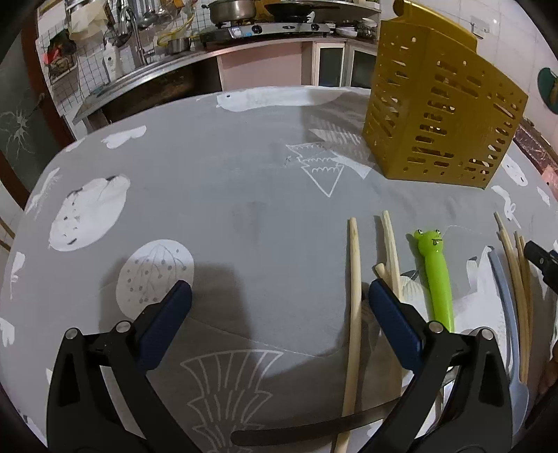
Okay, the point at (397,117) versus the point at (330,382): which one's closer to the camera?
The point at (330,382)
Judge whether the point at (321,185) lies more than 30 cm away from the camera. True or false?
False
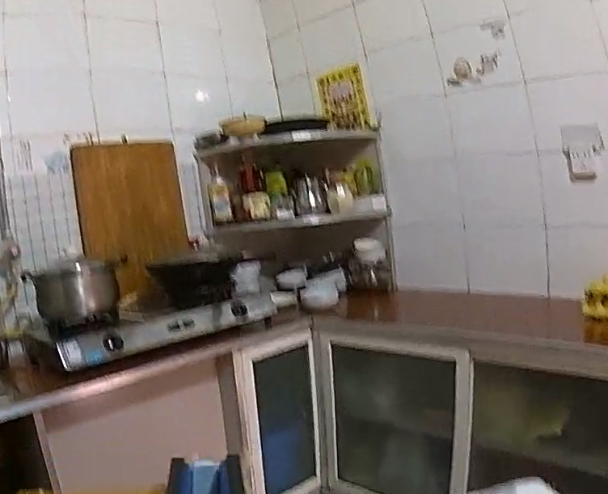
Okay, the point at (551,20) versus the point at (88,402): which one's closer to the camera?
The point at (88,402)
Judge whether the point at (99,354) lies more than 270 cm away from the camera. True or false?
False
